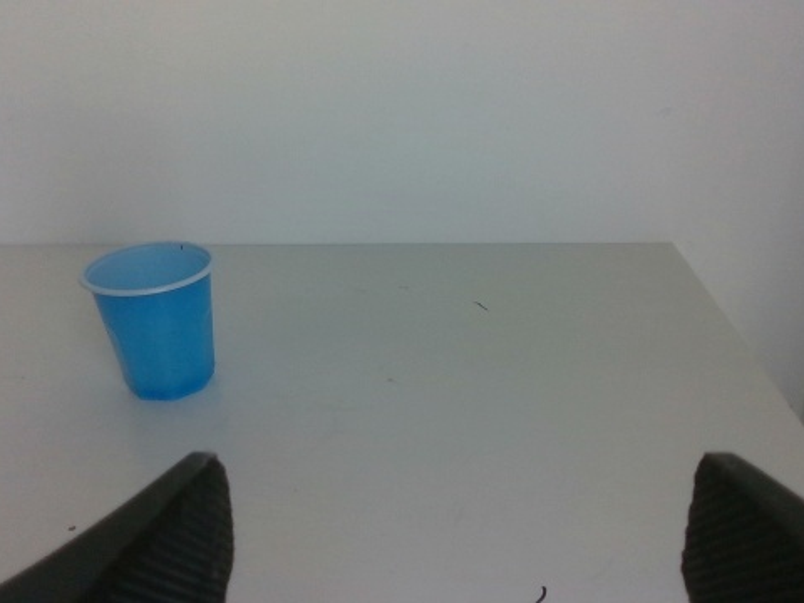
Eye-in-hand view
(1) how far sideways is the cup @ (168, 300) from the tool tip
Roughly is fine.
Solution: Something like 6 in to the left.
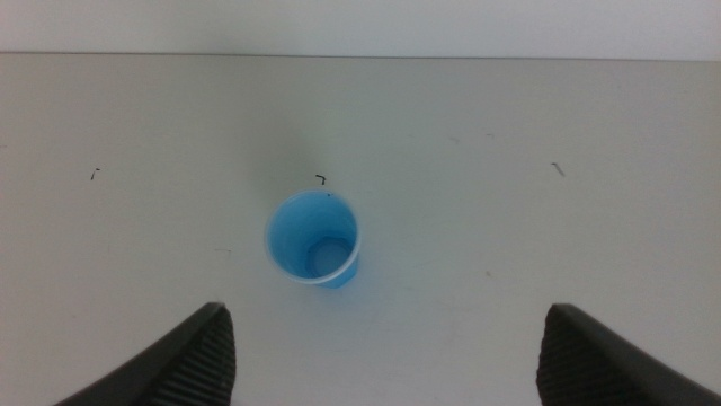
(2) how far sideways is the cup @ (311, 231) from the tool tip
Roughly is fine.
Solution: Something like 2 in to the left.
